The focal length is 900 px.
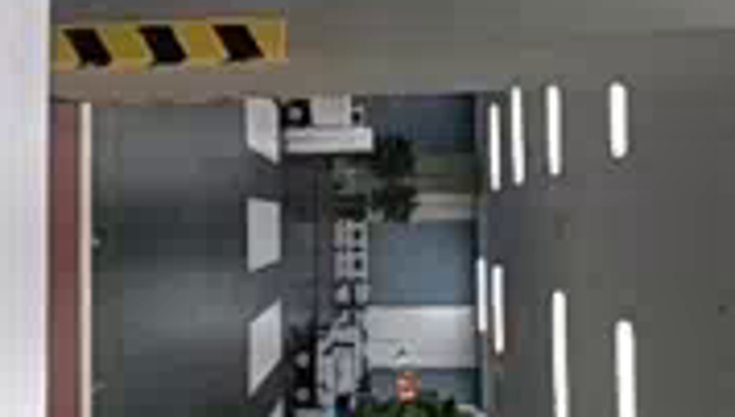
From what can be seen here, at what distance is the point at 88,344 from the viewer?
122.00 inches

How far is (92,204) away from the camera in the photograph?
10.362 feet

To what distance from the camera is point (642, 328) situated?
6.133 meters

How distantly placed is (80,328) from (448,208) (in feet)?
25.070

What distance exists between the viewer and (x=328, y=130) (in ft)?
30.483

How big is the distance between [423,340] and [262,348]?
3.543 metres

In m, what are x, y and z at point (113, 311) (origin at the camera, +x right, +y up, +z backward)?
(-0.990, -0.400, -3.408)

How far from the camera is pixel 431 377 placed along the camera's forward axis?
10.424m

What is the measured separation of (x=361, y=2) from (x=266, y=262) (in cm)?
557.6

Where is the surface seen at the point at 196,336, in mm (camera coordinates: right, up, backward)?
(-945, -697, -4852)

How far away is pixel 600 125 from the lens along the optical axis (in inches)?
279.73

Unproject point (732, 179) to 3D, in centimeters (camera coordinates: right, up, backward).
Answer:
(174.8, 14.6, -451.8)

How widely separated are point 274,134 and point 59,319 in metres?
5.621

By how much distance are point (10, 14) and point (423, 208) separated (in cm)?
993.9

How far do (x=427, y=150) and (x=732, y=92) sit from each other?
6.075 meters

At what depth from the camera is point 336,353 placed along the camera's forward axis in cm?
972.5

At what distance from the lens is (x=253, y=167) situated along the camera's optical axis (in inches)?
281.26

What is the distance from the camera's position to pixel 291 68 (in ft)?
7.559
